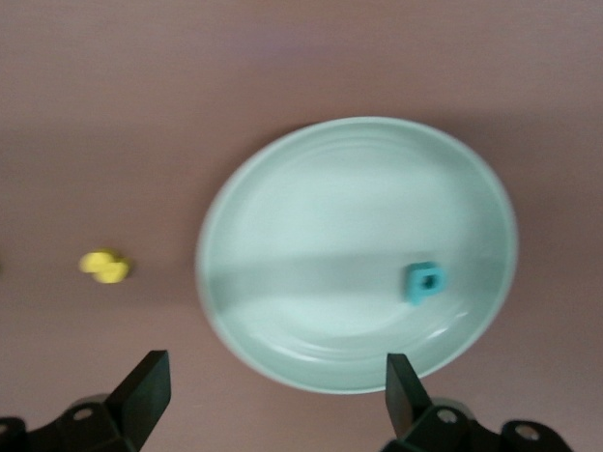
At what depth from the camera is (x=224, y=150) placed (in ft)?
0.752

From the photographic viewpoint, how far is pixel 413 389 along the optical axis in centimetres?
11.9

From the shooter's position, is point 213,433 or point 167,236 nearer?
point 167,236

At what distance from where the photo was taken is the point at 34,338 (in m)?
0.282

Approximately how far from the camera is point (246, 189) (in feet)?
0.737

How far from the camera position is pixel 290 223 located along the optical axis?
9.69 inches

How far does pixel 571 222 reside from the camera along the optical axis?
0.832 ft

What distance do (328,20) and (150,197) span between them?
5.92 inches

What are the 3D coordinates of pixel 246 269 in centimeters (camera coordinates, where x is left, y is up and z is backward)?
(3.7, -3.0, -25.5)

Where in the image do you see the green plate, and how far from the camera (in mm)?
(323, 215), 245 mm

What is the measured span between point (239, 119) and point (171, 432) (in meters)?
0.275

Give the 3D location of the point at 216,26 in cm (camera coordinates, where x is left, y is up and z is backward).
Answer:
(4.6, 10.9, -20.2)

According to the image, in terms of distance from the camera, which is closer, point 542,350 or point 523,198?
point 523,198

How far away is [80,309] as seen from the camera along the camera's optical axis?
27.3 cm

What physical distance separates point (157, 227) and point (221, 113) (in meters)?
0.088

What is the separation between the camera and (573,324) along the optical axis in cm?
28.8

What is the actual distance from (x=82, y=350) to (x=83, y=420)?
21.8 cm

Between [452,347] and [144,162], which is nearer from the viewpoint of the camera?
[144,162]
